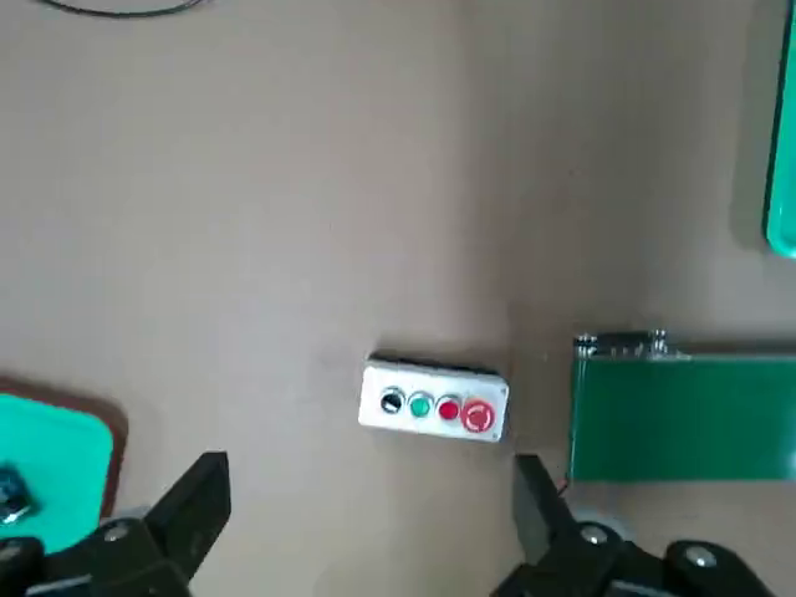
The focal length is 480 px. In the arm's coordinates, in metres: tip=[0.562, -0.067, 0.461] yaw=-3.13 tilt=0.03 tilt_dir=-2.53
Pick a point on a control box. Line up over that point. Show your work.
Control box: at (411, 397)
Where the gripper would land: (390, 305)
Offset right in the picture: about 0.023 m
Offset up in the picture: about -0.101 m
Picture right, in the arm's axes = (cos(yaw), sin(yaw)) = (cos(-3.13), sin(-3.13)) = (-1.000, -0.012)
Picture up, in the arm's axes = (-sin(yaw), cos(yaw)) = (0.012, -1.000)
Move = offset right * picture right + offset up * picture up = 0.023 * (-1.000, -0.012) + (-0.101) * (0.012, -1.000) = (-0.024, 0.101) m
Goal = tip + move = (0.562, -0.067) + (-0.024, 0.101) = (0.538, 0.034) m
Distance to move = sqrt((-0.024)^2 + 0.101^2) = 0.104 m
Lined up before the move (within 0.02 m)? 0.104 >= 0.02, so no
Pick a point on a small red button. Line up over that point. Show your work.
Small red button: at (476, 413)
Where the gripper would land: (390, 305)
Offset right in the picture: about 0.099 m
Offset up in the picture: about -0.117 m
Picture right, in the arm's axes = (cos(yaw), sin(yaw)) = (cos(-3.13), sin(-3.13)) = (-1.000, -0.012)
Picture up, in the arm's axes = (-sin(yaw), cos(yaw)) = (0.012, -1.000)
Move = offset right * picture right + offset up * picture up = 0.099 * (-1.000, -0.012) + (-0.117) * (0.012, -1.000) = (-0.100, 0.116) m
Goal = tip + move = (0.562, -0.067) + (-0.100, 0.116) = (0.462, 0.049) m
Distance to move = sqrt((-0.100)^2 + 0.116^2) = 0.153 m
Lined up before the move (within 0.02 m)? 0.153 >= 0.02, so no
